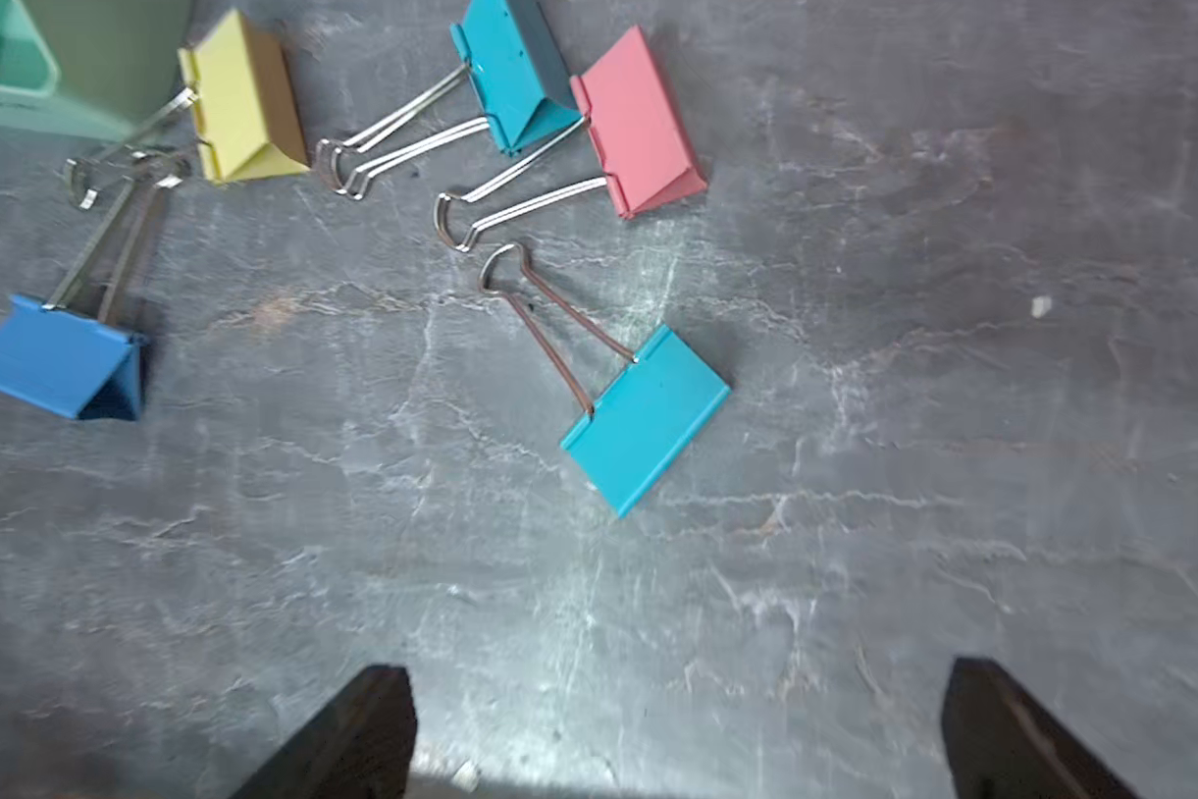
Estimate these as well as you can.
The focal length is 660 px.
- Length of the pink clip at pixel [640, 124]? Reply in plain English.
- That's around 5.4cm.
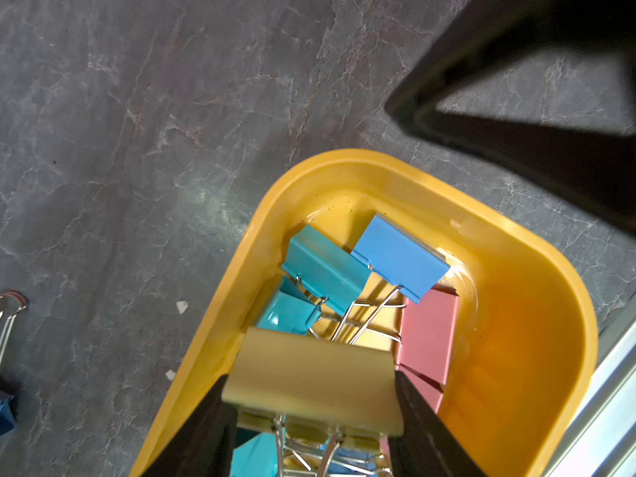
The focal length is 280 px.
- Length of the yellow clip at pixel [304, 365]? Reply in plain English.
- That's around 4.9cm.
